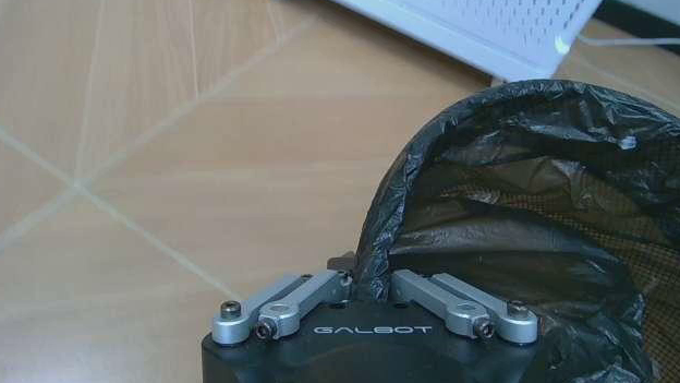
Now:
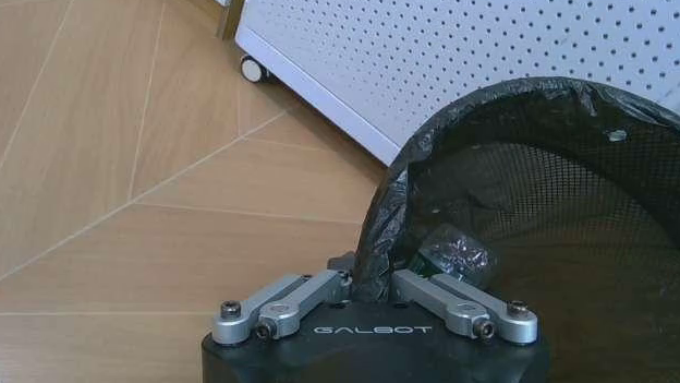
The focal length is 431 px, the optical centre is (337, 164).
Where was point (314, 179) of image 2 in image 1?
[352, 62]
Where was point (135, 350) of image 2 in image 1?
[229, 199]
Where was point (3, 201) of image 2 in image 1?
[100, 110]
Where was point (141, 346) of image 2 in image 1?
[233, 196]
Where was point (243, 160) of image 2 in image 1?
[286, 57]
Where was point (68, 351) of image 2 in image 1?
[178, 204]
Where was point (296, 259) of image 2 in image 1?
[349, 123]
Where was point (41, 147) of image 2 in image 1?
[117, 70]
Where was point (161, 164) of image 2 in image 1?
[216, 69]
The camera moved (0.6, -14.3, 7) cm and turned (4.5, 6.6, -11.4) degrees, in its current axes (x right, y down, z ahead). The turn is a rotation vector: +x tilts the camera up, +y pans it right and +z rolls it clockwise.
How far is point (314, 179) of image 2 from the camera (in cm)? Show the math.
Match in image 1: (352, 62)
Lens distortion: small
Corrected for the turn = (352, 62) rotated by (-4.5, -6.6, 11.4) degrees = (319, 97)
Shift in y = 97 − 179 = -82 px
Pixels from centre = 97 − 164 = -67 px
Depth = (focal length × move down − pixels from centre × move ahead) ÷ shift = (431 × (-14.3) − (-67) × 7) ÷ (-82) = (-6163.3 − (-469)) ÷ (-82) = -5694.3 ÷ (-82) = 69.4 cm
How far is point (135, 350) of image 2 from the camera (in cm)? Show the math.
Match in image 1: (229, 199)
Lens distortion: small
Corrected for the turn = (229, 199) rotated by (-4.5, -6.6, 11.4) degrees = (165, 207)
Shift in y = 207 − 350 = -143 px
Pixels from centre = 207 − 164 = 43 px
Depth = (focal length × move down − pixels from centre × move ahead) ÷ shift = (431 × (-14.3) − 43 × 7) ÷ (-143) = (-6163.3 − 301) ÷ (-143) = -6464.3 ÷ (-143) = 45.2 cm
